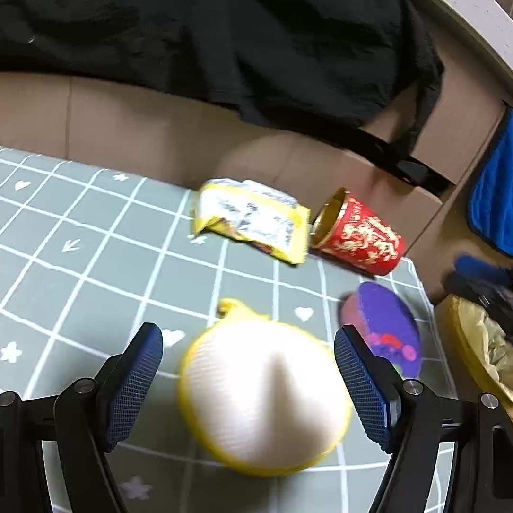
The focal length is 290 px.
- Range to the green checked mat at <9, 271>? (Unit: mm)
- 158 mm
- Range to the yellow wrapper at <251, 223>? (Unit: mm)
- 257 mm
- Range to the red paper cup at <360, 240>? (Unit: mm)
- 255 mm
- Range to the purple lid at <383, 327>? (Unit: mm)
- 204 mm
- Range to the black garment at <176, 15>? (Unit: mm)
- 168 mm
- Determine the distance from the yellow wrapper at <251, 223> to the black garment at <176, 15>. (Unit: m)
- 0.193 m
